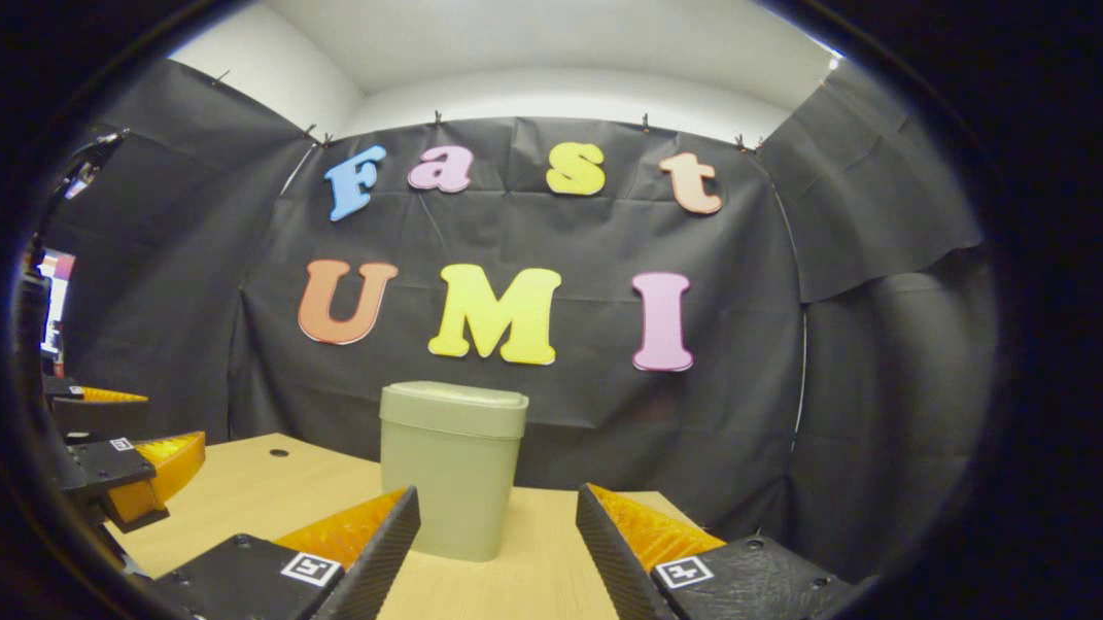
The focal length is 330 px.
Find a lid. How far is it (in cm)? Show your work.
Position in the image: (452, 408)
Opposite edges: (381, 399), (525, 418)
Size in pixels = √((525 − 381)² + (418 − 399)²) = 145 px
Actual size ≈ 19.0 cm
Depth = focal length × actual size ÷ size in pixels = 330 × 19.0 ÷ 145 = 43.2 cm
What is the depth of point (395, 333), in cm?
90.7
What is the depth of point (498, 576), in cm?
37.6
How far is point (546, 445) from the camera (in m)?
0.833
